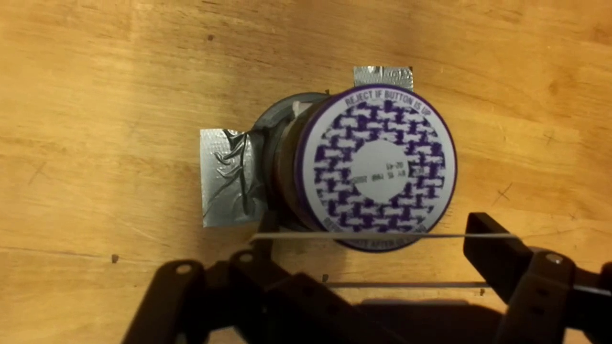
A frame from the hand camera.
Please tell me whether pixel <176, 16> or pixel <582, 233> is farther from the camera.
Pixel <582, 233>
How far are pixel <342, 124> and pixel <582, 233> from each other? Roughly is fine. Don't use digits.
Thirty centimetres
Please identify which of pixel <342, 124> and pixel <28, 75> is nearest the camera.
Pixel <342, 124>
